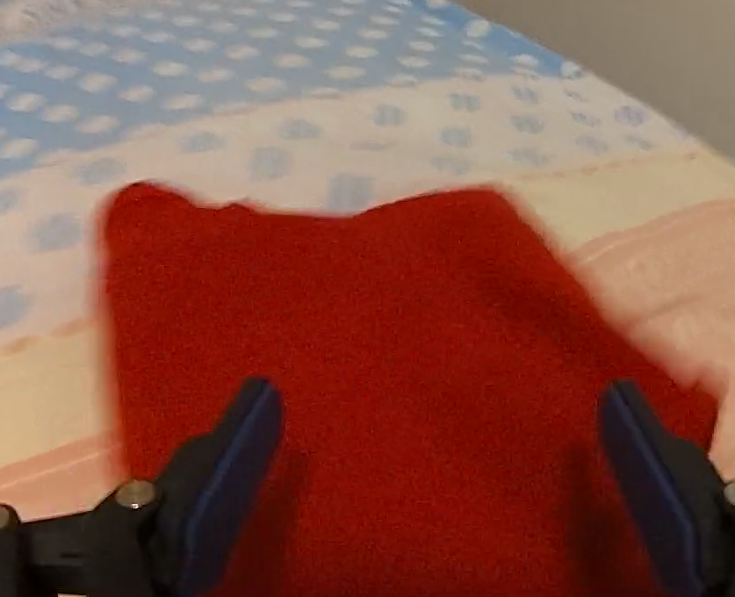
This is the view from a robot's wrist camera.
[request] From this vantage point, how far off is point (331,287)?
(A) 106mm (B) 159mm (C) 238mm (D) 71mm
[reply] (C)
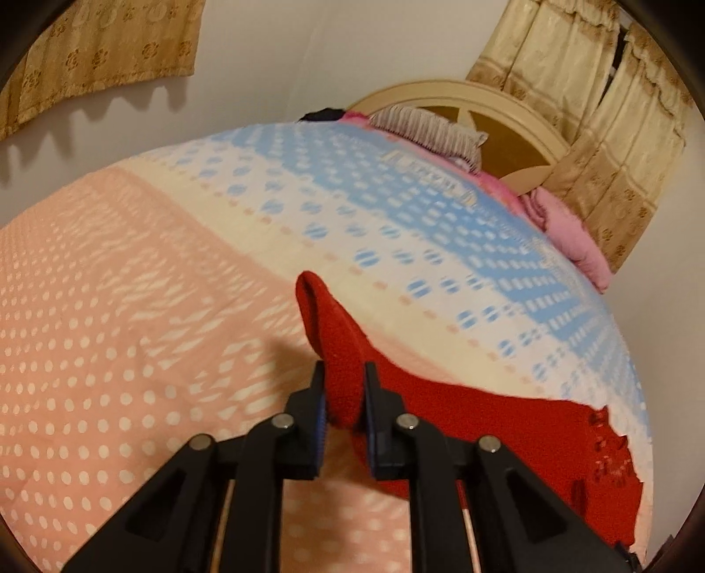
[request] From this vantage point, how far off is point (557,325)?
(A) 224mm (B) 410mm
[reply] (B)
